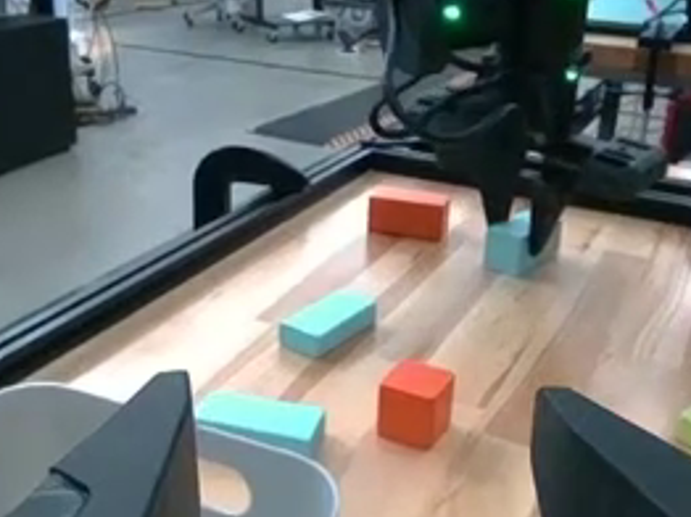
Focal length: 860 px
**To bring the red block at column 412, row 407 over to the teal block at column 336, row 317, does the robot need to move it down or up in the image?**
up

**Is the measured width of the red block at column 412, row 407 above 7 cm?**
nope

